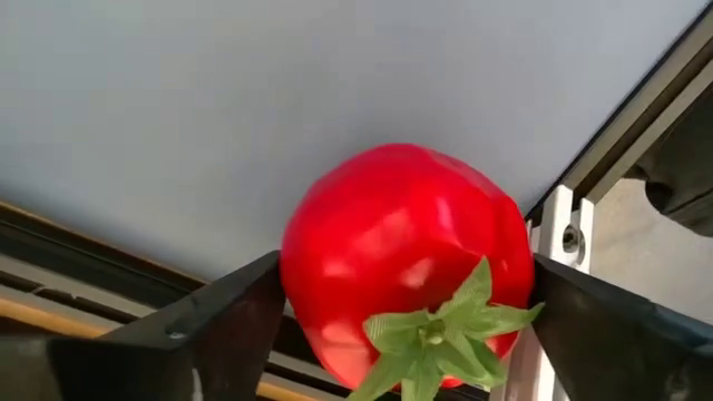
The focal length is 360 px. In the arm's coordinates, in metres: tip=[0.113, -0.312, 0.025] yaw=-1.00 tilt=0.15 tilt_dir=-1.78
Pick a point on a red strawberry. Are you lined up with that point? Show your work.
Red strawberry: pixel (407, 262)
Spot straight below the gripper: (393, 267)
Gap right in the image: about -0.003 m
Gap up in the image: about 0.020 m
Image right, in the arm's axes = (cos(yaw), sin(yaw)) = (cos(-1.00), sin(-1.00)) = (0.540, -0.841)
Image up, in the arm's axes = (-sin(yaw), cos(yaw)) = (0.841, 0.540)
Move = gap right * image right + gap up * image up = -0.003 * (0.540, -0.841) + 0.020 * (0.841, 0.540) = (0.015, 0.013) m
Goal = tip + move = (0.113, -0.312) + (0.015, 0.013) = (0.128, -0.299) m
Distance to move = sqrt(0.015^2 + 0.013^2) = 0.01985 m
Lined up (within 0.02 m)? 0.01985 < 0.02, so yes
